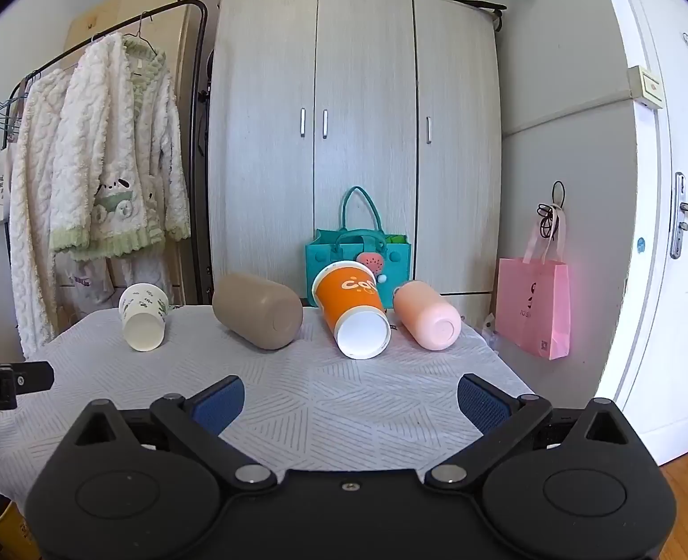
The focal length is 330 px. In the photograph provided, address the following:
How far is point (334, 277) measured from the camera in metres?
0.42

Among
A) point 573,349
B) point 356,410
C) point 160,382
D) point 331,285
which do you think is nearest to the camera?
point 356,410

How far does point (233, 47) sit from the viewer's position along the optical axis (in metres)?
0.87

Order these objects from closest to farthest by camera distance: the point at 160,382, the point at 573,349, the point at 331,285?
1. the point at 160,382
2. the point at 331,285
3. the point at 573,349

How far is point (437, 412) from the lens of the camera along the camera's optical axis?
10.09 inches

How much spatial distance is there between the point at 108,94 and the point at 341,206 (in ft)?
2.59

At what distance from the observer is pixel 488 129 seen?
3.470ft

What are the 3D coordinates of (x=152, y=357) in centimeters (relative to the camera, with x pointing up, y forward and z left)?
(-8.5, 32.7, 21.9)

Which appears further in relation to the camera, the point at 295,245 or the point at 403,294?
the point at 295,245

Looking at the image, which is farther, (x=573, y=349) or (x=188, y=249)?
(x=188, y=249)

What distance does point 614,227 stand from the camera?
58.2 centimetres

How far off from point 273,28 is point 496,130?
2.879 ft

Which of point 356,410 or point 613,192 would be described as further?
point 613,192

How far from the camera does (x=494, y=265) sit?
118.8 cm

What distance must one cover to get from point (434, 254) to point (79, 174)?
43.24 inches

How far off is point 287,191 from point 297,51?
0.50 m

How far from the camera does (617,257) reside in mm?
575

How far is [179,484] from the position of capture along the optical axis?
0.05 metres

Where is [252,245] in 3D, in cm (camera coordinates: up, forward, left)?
(11.6, 105.1, 29.6)

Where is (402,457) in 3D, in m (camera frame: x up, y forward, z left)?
(-0.122, 0.205, -0.040)

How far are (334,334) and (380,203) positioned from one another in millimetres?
803

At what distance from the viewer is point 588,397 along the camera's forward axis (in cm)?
63.8

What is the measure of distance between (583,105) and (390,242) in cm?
70.4
